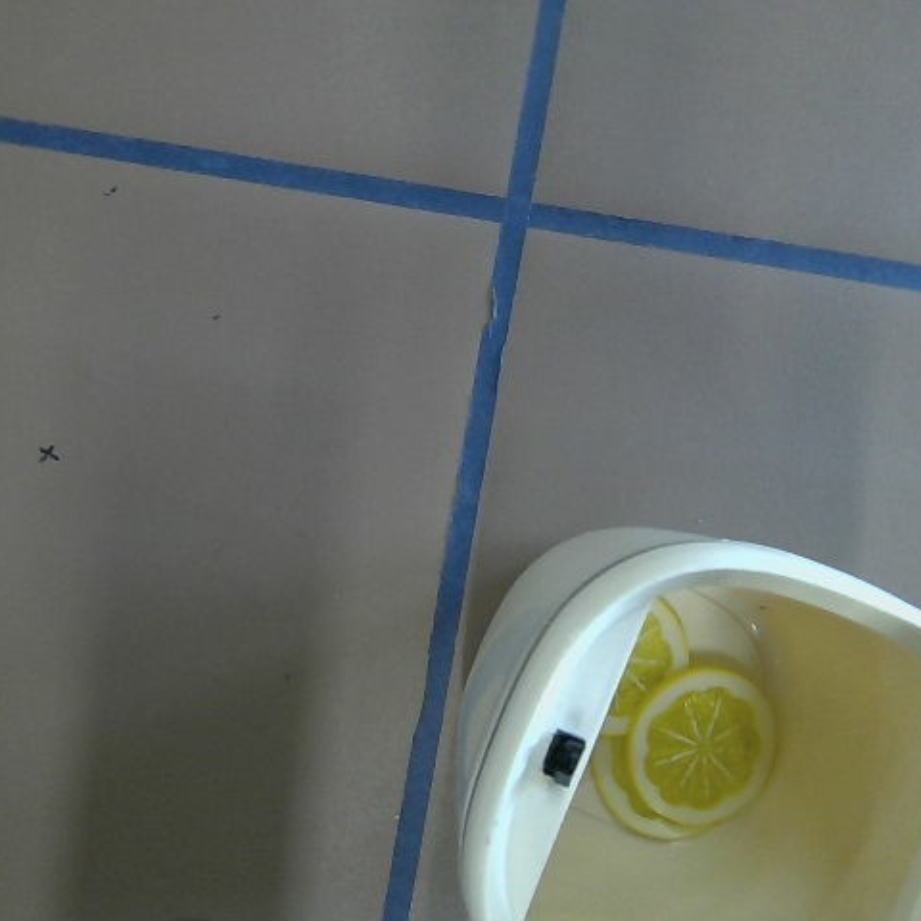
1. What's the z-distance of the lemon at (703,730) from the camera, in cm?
roughly 34.2 cm
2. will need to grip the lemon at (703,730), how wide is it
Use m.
roughly 0.056 m
